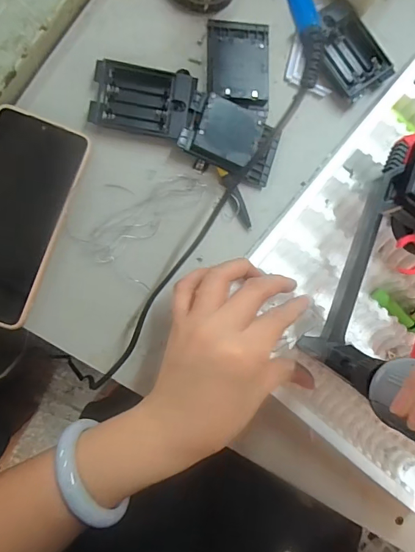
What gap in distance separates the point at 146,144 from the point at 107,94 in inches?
1.96

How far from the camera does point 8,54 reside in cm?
31.4

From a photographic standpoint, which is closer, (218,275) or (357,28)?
(218,275)

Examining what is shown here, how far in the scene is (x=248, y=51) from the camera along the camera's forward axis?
35.1 centimetres

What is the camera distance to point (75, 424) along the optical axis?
0.938 feet

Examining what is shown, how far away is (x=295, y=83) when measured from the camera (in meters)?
0.368

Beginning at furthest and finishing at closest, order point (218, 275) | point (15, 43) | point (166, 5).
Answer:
point (166, 5) → point (15, 43) → point (218, 275)

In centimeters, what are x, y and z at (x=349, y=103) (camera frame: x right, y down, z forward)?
(12.8, -15.5, 37.4)

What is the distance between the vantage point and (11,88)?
0.321 m

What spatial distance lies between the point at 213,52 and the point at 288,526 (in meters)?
0.392

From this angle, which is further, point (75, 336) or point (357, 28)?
point (357, 28)

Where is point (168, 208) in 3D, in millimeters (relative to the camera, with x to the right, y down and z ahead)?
(-33, -57, 349)

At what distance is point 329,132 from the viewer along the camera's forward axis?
37.2 centimetres

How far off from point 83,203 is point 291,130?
0.189m

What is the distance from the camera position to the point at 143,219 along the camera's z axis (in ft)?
1.136

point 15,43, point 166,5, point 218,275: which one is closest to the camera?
point 218,275

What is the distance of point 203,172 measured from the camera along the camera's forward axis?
1.161 feet

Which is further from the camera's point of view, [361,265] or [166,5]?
[166,5]

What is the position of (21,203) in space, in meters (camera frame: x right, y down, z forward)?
(-0.176, -0.069, 0.393)

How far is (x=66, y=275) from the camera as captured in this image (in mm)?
333

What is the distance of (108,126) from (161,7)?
0.116 meters

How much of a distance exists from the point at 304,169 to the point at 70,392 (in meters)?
0.856

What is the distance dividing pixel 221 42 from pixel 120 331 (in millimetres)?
255
